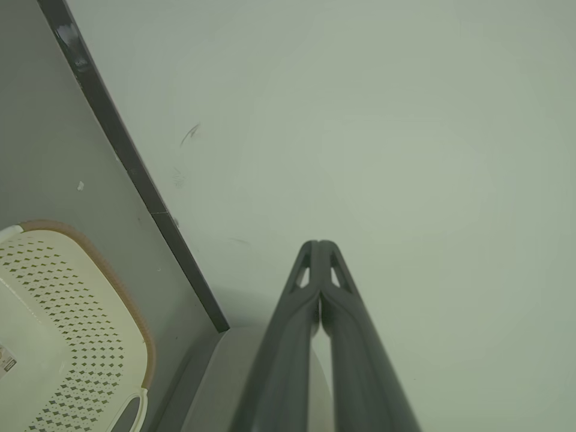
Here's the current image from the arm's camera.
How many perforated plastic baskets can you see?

Just one.

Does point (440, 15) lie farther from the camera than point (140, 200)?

nope

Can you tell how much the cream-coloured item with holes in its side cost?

No, I can't tell its price.

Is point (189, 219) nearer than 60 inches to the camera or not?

yep

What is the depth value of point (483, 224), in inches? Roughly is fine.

20

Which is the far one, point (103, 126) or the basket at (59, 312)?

point (103, 126)

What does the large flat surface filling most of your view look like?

It is a plain, pale greenish-white surface with a few scuff marks.

